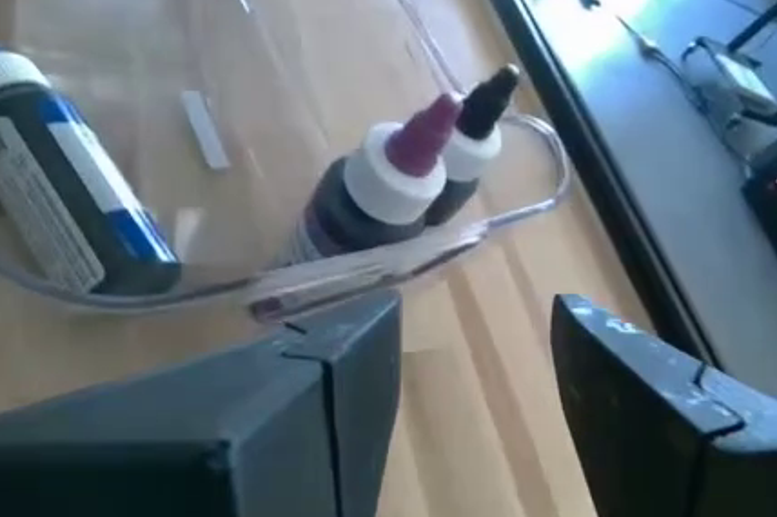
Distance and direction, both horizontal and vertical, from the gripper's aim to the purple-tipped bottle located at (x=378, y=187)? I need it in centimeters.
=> Left by 2.4 cm; up by 0.6 cm
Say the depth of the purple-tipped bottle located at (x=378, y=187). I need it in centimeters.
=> 16.3 cm
